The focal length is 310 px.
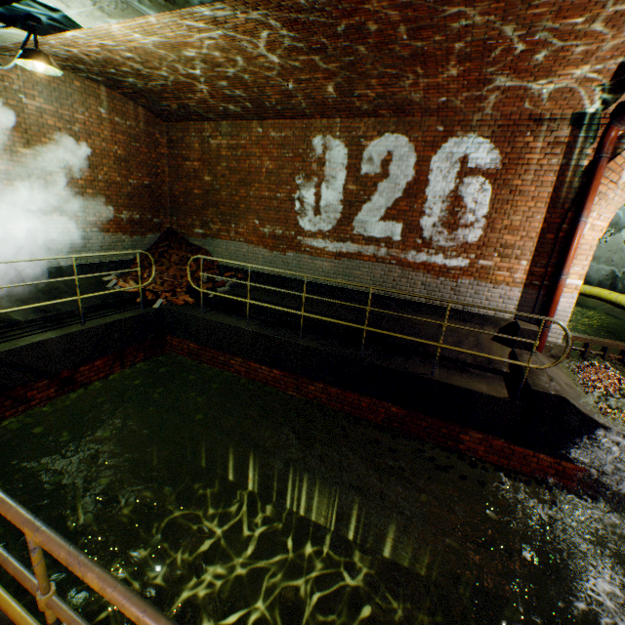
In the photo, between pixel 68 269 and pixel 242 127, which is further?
pixel 242 127

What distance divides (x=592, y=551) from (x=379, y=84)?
840 centimetres

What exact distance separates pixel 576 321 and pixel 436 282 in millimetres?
7013

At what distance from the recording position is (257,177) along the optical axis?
26.7 feet

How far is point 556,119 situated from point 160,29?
21.4ft

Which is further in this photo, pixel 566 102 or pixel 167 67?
pixel 167 67

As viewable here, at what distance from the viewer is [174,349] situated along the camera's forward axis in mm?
7691

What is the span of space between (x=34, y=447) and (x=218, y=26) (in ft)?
23.9

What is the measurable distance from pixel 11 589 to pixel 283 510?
494 centimetres

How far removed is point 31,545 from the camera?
110cm

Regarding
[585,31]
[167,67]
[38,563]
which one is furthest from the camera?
[167,67]

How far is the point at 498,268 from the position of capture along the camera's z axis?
6395 mm

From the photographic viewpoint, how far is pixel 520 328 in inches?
235

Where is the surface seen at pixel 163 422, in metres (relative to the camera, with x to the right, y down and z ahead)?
(-3.90, 2.88, 8.18)

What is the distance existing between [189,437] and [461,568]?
667cm

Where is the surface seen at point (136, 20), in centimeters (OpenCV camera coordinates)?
(-226, -373, 400)

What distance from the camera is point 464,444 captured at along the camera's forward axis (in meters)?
5.28

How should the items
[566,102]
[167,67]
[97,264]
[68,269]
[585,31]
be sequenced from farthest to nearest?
[97,264]
[68,269]
[167,67]
[566,102]
[585,31]

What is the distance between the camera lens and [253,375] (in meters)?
6.84

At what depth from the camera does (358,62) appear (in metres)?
5.02

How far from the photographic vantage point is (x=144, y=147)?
8500mm

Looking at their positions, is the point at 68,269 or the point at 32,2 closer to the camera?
the point at 32,2

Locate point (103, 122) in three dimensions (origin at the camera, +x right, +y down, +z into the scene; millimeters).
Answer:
(-4993, -4528, 7449)
